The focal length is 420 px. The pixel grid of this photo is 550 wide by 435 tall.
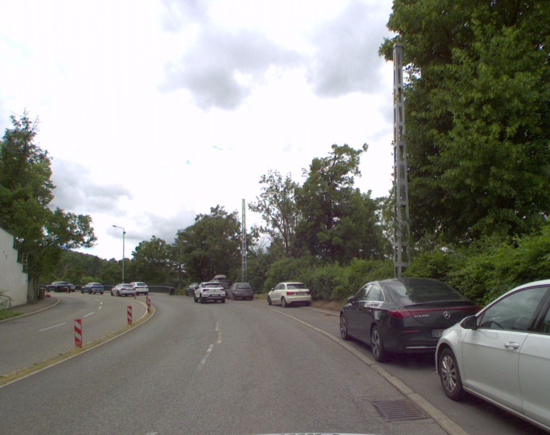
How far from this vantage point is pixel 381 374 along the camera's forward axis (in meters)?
6.28

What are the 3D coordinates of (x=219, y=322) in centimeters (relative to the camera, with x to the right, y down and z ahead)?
(-208, 397, 1593)

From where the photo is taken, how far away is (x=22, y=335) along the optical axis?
45.0ft

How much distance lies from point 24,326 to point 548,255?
18.5m

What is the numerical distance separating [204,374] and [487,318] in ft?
14.9

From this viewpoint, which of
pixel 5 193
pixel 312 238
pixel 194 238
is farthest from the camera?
pixel 194 238

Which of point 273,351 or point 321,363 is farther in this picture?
point 273,351

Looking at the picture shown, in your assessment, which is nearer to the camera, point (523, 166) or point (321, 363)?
point (321, 363)

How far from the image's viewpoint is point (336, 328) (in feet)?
40.8

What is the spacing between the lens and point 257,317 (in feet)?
57.3

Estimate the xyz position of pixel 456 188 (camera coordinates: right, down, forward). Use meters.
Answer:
(5.39, -0.82, 12.33)

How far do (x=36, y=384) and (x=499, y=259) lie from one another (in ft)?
27.2

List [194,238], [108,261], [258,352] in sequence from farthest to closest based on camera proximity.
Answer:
[108,261], [194,238], [258,352]

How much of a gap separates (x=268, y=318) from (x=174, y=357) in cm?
867

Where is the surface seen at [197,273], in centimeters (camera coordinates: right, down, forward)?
(-903, 671, 5024)

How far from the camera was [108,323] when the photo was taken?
53.6 feet

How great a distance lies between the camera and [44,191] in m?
39.4

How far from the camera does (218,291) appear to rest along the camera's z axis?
97.7 feet

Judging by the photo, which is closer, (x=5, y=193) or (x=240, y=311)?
(x=240, y=311)

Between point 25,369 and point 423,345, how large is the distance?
22.5 feet

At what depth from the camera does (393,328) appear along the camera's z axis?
21.7ft

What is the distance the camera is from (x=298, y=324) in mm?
14068

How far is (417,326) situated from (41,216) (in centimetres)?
3211
